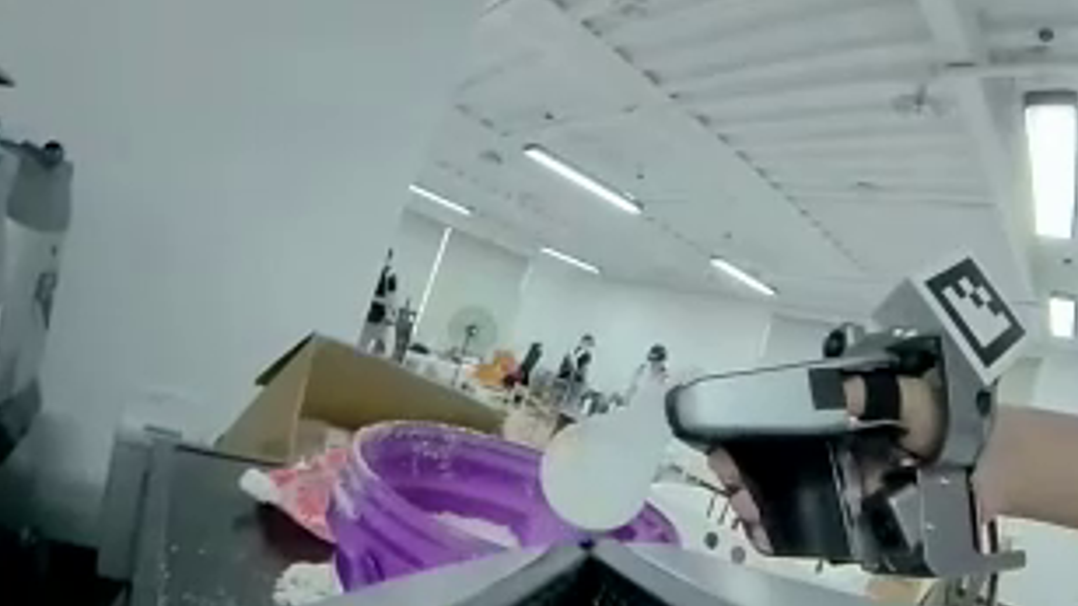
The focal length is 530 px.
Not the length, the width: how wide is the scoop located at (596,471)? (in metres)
0.060
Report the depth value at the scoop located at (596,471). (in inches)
8.4
